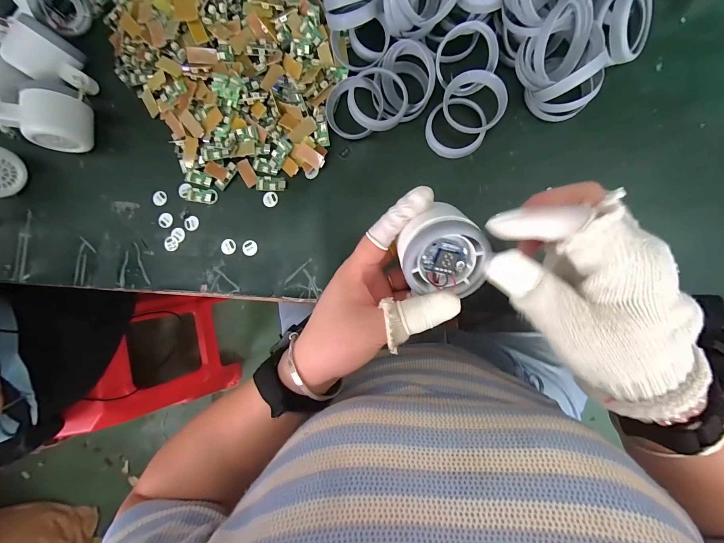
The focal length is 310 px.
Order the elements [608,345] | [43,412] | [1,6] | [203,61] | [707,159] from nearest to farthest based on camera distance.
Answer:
[608,345]
[707,159]
[203,61]
[1,6]
[43,412]

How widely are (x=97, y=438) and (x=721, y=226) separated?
70.74 inches

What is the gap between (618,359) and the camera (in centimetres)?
16.8

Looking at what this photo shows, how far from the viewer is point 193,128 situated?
35.1 centimetres

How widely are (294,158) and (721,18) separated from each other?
443mm

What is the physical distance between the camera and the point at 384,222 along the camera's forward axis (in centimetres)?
22.5

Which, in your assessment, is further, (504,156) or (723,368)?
(504,156)

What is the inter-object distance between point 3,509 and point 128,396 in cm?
124.0

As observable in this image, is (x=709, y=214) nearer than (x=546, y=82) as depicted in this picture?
No

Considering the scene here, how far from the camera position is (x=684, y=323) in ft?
0.534

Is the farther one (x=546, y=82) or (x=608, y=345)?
(x=546, y=82)

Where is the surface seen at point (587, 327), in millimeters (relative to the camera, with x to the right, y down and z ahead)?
(121, 30, 169)

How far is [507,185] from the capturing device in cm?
31.7

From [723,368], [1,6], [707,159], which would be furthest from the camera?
[1,6]

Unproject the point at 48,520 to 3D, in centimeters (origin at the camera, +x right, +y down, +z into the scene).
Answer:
(-116.8, 92.9, 117.3)

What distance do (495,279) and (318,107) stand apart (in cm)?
25.9

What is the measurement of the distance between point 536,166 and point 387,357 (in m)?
0.255

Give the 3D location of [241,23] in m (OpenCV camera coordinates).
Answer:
(-0.133, -0.275, 0.349)

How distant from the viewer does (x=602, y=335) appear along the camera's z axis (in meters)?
0.167

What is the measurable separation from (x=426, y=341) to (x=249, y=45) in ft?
1.328

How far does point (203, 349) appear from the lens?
0.972 m

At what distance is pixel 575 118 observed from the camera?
312 millimetres

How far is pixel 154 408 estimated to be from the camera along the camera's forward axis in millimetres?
812
